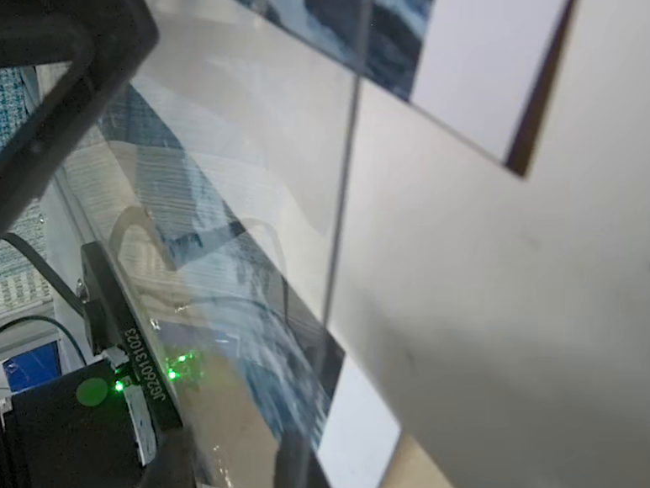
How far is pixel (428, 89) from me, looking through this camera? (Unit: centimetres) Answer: around 7.8 centimetres
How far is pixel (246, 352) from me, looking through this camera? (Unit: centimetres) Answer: around 16.4 centimetres
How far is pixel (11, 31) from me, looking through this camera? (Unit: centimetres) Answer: around 8.8 centimetres
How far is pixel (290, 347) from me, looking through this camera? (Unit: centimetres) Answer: around 13.8 centimetres
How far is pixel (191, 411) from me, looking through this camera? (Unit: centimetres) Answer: around 24.3 centimetres
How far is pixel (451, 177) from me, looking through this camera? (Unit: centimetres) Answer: around 8.0 centimetres
